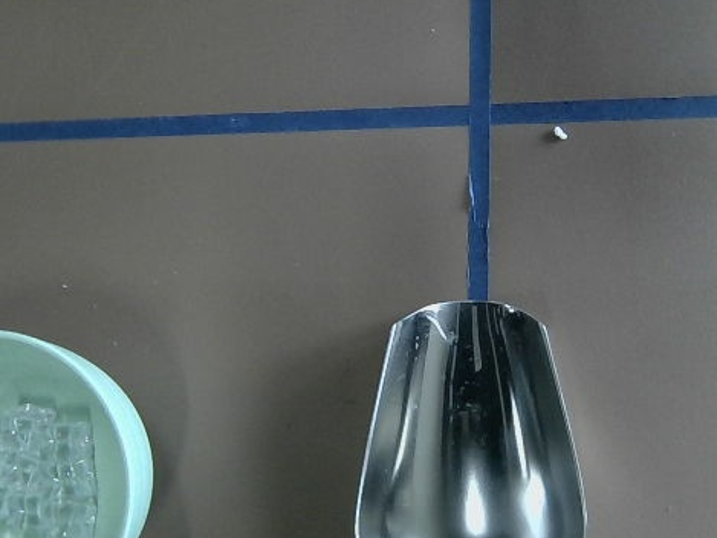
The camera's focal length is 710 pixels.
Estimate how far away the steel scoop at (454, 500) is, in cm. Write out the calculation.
Actual size ≈ 9.9 cm
Edges: (356, 500), (584, 500)
Size in pixels = 584 - 356 = 228 px
Depth = focal length * actual size / size in pixels = 710 * 9.9 / 228 = 30.8 cm
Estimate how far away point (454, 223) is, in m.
0.34
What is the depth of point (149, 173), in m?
0.36
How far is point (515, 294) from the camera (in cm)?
33.7
